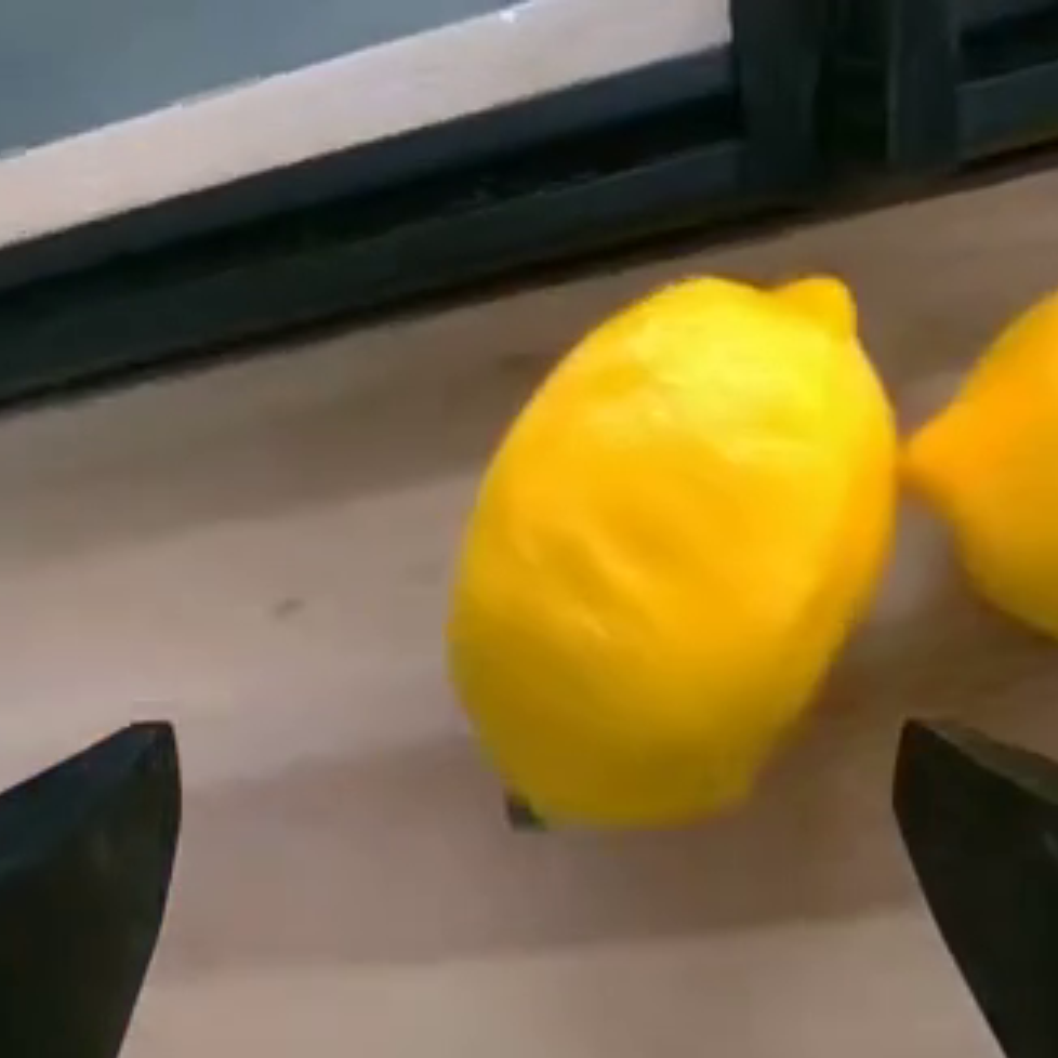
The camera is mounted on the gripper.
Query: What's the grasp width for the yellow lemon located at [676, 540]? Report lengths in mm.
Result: 44 mm wide.
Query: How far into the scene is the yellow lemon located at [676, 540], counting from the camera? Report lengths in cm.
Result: About 11.2 cm.
